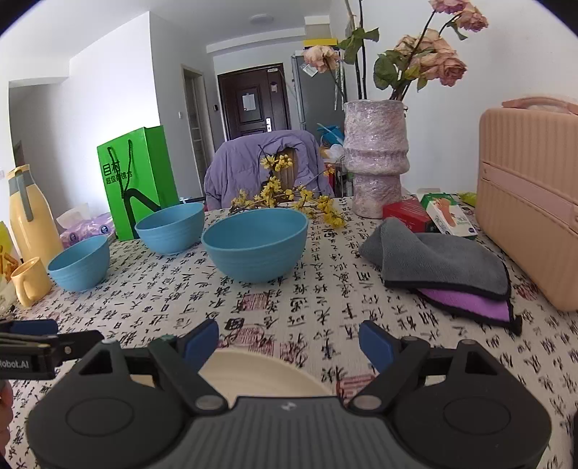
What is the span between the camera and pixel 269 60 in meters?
3.664

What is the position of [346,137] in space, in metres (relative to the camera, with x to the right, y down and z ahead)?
(0.112, -0.245, 0.487)

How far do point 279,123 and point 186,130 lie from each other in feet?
6.165

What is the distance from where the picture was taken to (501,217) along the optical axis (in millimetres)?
319

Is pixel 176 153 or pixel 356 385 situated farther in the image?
pixel 176 153

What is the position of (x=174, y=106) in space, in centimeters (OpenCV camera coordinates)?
(-137.3, -183.3, 260.2)

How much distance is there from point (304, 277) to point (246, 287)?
3.11 inches

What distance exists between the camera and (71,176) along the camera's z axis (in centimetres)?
255.4

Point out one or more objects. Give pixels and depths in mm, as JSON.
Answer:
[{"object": "blue bowl", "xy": [255, 249], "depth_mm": 298}]

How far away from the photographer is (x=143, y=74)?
79.32 inches

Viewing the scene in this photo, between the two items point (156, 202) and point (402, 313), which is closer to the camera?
point (402, 313)

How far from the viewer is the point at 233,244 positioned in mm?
410

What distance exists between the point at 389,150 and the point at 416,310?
0.311 metres

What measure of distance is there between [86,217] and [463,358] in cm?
91.2

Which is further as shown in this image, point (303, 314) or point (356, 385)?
point (303, 314)

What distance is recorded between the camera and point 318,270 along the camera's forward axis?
375 mm

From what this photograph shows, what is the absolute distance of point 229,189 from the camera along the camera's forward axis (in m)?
1.173

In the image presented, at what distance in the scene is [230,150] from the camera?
3.785 feet
